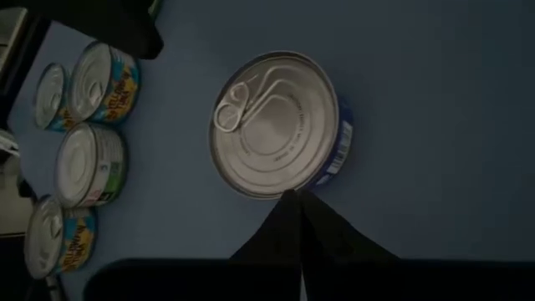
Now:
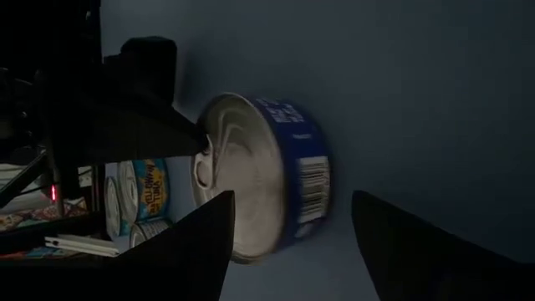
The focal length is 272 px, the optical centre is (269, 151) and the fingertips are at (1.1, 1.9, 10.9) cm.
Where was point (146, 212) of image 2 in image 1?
[102, 116]
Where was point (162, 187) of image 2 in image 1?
[129, 99]
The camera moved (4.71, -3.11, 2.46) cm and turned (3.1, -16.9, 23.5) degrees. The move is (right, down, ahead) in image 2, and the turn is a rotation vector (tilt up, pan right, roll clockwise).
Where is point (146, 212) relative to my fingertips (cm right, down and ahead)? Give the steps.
Same point in image 1: (102, 116)
Lens distortion: small
With the camera's turn undone = (102, 116) rotated by (-3.1, 16.9, -23.5) degrees = (199, 180)
Disparity in x = 199 − 146 = 53 px
Pixels from centre = 199 − 269 = -70 px
Depth = (focal length × move right − pixels from centre × move ahead) / disparity = (272 × 4.71 − (-70) × 2.46) / 53 = (1281.12 − (-172.2)) / 53 = 1453.32 / 53 = 27.4 cm
Right of the camera = (x − centre x) × depth / focal length = (146 − 269) × 27.4 / 272 = -12.4 cm
Down from the camera = (y − centre y) × depth / focal length = (212 − 151) × 27.4 / 272 = 6.1 cm
From the fingertips = (right, down, depth) − fingertips = (-12.4, 6.1, 27.4) − (1.1, 1.9, 10.9) = (-13.5, 4.2, 16.5) cm
Between the fingers? no
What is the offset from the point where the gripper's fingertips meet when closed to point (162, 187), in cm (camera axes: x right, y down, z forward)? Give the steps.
Same point in image 1: (129, 99)
Lens distortion: small
With the camera's turn undone = (129, 99) rotated by (-3.1, 16.9, -23.5) degrees = (213, 157)
Disparity in x = 213 − 162 = 51 px
Pixels from centre = 213 − 269 = -56 px
Depth = (focal length × move right − pixels from centre × move ahead) / disparity = (272 × 4.71 − (-56) × 2.46) / 51 = (1281.12 − (-137.76)) / 51 = 1418.88 / 51 = 27.8 cm
Right of the camera = (x − centre x) × depth / focal length = (162 − 269) × 27.8 / 272 = -10.9 cm
Down from the camera = (y − centre y) × depth / focal length = (187 − 151) × 27.8 / 272 = 3.7 cm
From the fingertips = (right, down, depth) − fingertips = (-10.9, 3.7, 27.8) − (1.1, 1.9, 10.9) = (-12.0, 1.8, 16.9) cm
Between the fingers? no
